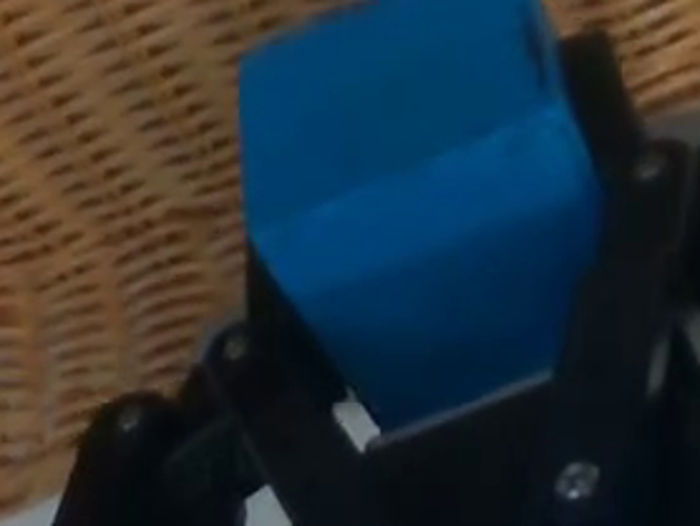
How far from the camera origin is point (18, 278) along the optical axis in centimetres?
37.3

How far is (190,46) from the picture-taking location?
1.120 feet

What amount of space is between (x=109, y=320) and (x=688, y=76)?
0.142 m

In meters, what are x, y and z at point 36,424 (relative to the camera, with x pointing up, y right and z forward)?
(-0.038, -0.073, 0.354)

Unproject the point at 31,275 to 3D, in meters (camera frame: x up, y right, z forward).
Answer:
(-0.003, -0.078, 0.372)

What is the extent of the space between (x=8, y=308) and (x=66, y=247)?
0.022 metres

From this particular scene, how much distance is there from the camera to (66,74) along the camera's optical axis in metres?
0.344

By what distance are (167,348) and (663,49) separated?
12.8 centimetres

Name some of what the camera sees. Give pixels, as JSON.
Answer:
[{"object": "cube", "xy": [424, 212]}]

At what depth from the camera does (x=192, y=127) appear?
0.352 m

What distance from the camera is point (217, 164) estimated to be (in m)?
0.357

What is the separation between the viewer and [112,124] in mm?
351

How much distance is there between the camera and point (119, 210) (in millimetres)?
364

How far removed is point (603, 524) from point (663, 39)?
0.224m

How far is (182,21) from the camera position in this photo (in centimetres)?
33.8
